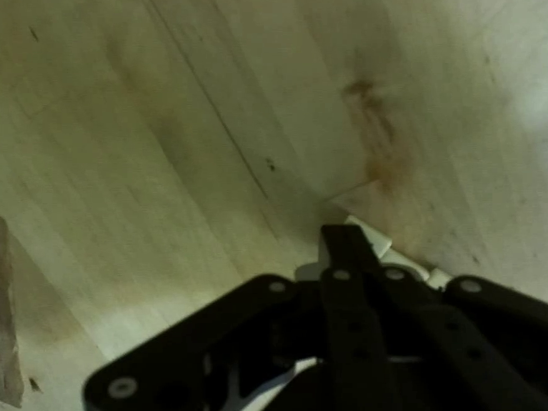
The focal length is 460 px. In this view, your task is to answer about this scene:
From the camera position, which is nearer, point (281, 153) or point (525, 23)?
point (525, 23)

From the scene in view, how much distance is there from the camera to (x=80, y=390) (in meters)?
0.25

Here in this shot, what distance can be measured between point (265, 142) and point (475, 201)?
77 mm

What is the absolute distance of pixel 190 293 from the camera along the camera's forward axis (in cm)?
20.4

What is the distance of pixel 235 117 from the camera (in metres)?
0.17

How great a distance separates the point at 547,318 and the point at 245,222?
0.353ft

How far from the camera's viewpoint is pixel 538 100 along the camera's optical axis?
0.14 metres

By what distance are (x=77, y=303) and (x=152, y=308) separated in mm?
40

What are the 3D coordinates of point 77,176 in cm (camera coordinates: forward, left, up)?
(19.1, 8.3, 1.2)

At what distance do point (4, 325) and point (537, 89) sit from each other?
0.852 ft

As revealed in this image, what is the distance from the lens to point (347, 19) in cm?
14.6

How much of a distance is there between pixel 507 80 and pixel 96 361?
0.22 meters

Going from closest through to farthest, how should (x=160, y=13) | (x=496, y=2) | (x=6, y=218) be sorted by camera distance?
(x=496, y=2)
(x=160, y=13)
(x=6, y=218)

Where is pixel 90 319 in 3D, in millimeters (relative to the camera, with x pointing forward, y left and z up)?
(224, 91, -57)

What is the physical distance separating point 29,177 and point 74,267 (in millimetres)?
46

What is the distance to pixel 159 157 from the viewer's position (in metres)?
0.18

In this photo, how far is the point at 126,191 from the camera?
0.621 ft

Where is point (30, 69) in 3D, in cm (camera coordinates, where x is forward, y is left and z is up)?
(17.5, 9.5, 5.3)

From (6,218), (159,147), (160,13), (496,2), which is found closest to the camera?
(496,2)

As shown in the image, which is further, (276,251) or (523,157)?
(276,251)

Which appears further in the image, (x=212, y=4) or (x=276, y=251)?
(x=276, y=251)

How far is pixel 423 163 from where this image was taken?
0.16 m

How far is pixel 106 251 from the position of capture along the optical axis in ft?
0.67
